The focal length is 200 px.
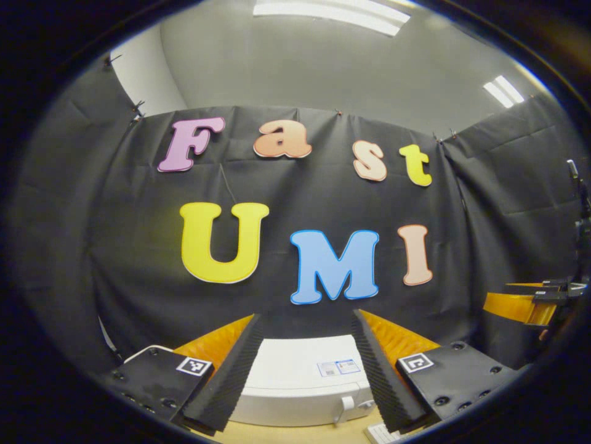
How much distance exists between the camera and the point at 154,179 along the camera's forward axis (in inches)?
27.41

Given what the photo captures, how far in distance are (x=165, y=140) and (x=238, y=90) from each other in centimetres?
164.1

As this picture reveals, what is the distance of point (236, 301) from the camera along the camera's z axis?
24.60 inches

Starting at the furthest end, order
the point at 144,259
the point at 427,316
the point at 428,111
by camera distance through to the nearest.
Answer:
the point at 428,111 → the point at 427,316 → the point at 144,259

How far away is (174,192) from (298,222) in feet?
1.767

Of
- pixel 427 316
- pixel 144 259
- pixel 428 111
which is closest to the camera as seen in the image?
pixel 144 259

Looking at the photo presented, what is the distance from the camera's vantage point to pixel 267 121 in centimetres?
87.3

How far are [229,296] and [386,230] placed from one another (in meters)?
0.700

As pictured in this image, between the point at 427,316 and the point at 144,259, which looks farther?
the point at 427,316

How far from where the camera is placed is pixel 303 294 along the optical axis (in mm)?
682

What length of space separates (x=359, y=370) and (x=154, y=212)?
91.3cm

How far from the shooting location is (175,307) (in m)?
0.563

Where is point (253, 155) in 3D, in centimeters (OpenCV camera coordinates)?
(-18.7, -33.4, 80.8)

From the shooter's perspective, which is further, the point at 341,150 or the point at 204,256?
the point at 341,150

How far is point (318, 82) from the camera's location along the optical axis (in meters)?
1.657

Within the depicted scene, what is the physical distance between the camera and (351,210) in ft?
2.595

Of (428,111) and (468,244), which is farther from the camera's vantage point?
(428,111)

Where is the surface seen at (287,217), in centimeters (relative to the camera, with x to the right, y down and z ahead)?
(-3.2, -2.0, 75.6)

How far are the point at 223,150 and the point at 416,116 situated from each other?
2.319 m

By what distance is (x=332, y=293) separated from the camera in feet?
2.286

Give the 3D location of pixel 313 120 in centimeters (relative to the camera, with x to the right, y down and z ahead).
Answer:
(8.6, -60.1, 90.0)

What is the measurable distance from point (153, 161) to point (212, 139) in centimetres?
32.1

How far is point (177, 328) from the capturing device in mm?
538
